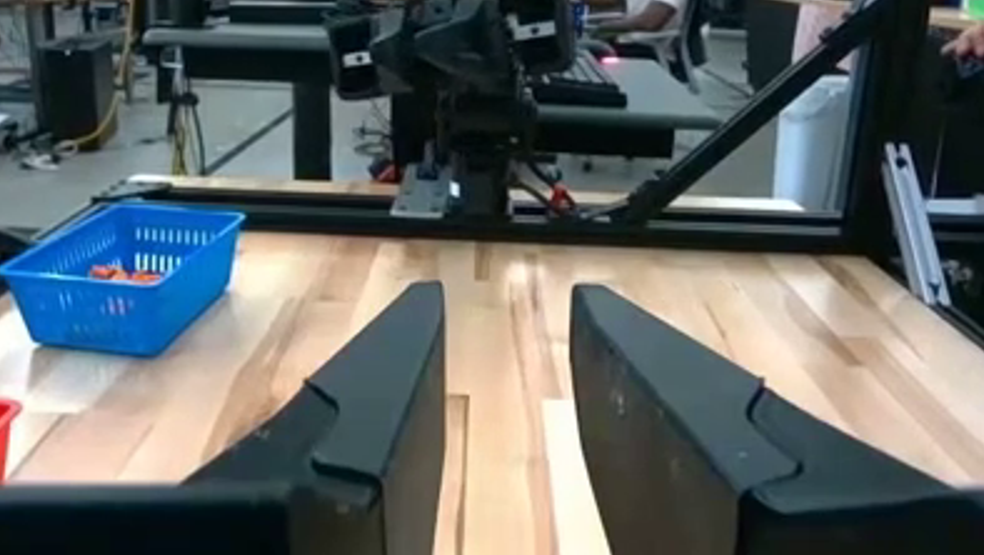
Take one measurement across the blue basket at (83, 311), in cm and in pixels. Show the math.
Real size ≈ 14.6 cm
Edges: (3, 267), (222, 288)
Size in the image = √((222 − 3)² + (288 − 267)²) = 220 px
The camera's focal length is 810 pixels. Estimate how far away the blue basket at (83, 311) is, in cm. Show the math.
Distance = focal length × real size ÷ size in the image = 810 × 14.6 ÷ 220 = 53.8 cm
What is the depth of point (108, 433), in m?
0.44
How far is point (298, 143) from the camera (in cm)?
290.8
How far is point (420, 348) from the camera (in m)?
0.08
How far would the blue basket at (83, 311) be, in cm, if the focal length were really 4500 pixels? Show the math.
Distance = focal length × real size ÷ size in the image = 4500 × 14.6 ÷ 220 = 298.6 cm
